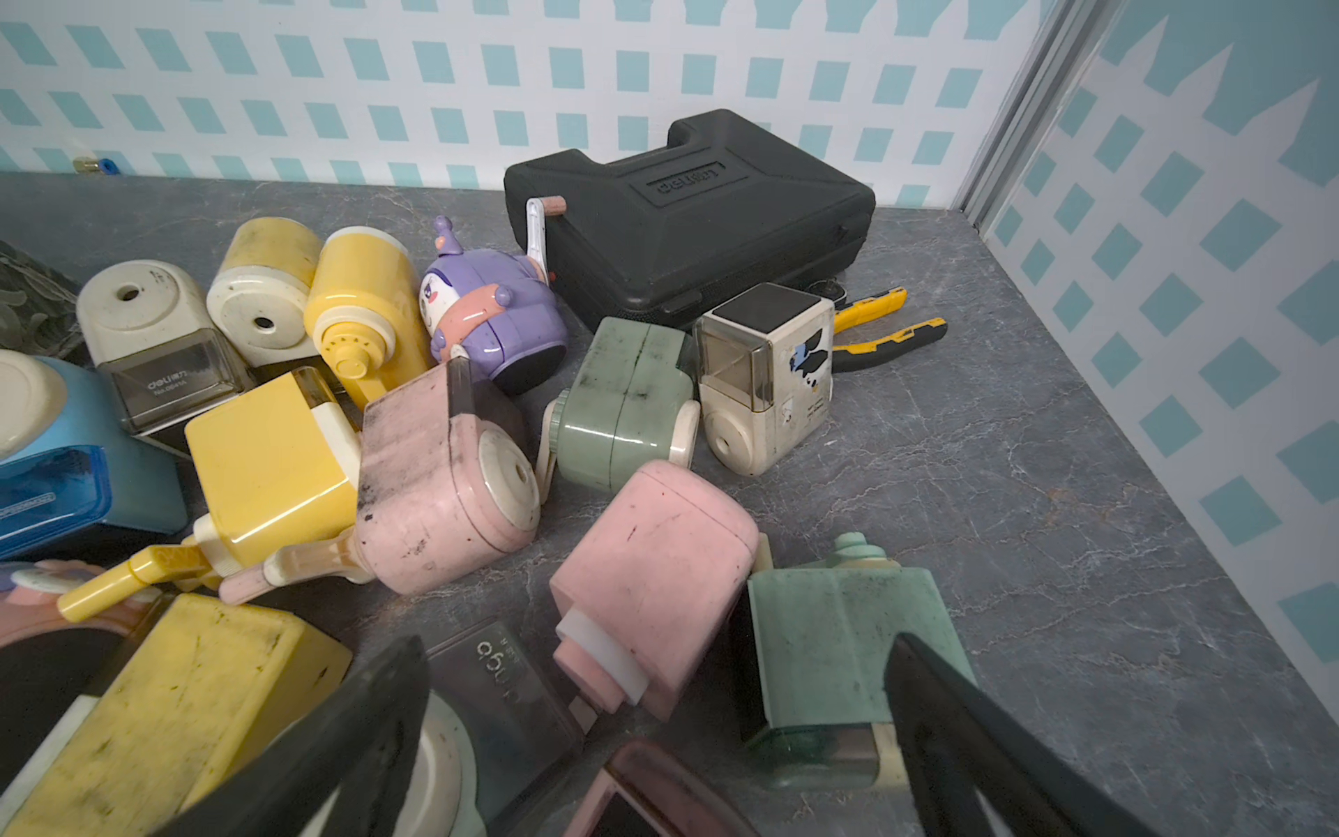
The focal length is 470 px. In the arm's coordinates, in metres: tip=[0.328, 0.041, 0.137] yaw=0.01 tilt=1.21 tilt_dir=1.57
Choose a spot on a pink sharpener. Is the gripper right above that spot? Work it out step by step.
Pink sharpener: pixel (651, 564)
Spot straight below the gripper: (657, 734)
Offset right in the image: about -0.003 m
Offset up in the image: about 0.044 m
Image right, in the arm's axes = (cos(yaw), sin(yaw)) = (cos(0.01), sin(0.01)) = (1.000, 0.010)
Image up, in the arm's axes = (-sin(yaw), cos(yaw)) = (-0.010, 1.000)
Move = offset right * image right + offset up * image up = -0.003 * (1.000, 0.010) + 0.044 * (-0.010, 1.000) = (-0.003, 0.044) m
Target = tip + move = (0.328, 0.041) + (-0.003, 0.044) = (0.325, 0.085) m
Distance to move = sqrt((-0.003)^2 + 0.044^2) = 0.044 m
Lined up (within 0.02 m)? 0.044 >= 0.02, so no
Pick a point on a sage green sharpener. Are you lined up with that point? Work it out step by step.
Sage green sharpener: pixel (833, 637)
Spot straight below the gripper: (657, 734)
Offset right in the image: about 0.063 m
Offset up in the image: about 0.031 m
Image right, in the arm's axes = (cos(yaw), sin(yaw)) = (cos(0.01), sin(0.01)) = (1.000, 0.010)
Image up, in the arm's axes = (-sin(yaw), cos(yaw)) = (-0.010, 1.000)
Move = offset right * image right + offset up * image up = 0.063 * (1.000, 0.010) + 0.031 * (-0.010, 1.000) = (0.063, 0.032) m
Target = tip + move = (0.328, 0.041) + (0.063, 0.032) = (0.391, 0.073) m
Distance to move = sqrt(0.063^2 + 0.032^2) = 0.071 m
Lined up (within 0.02 m)? 0.071 >= 0.02, so no
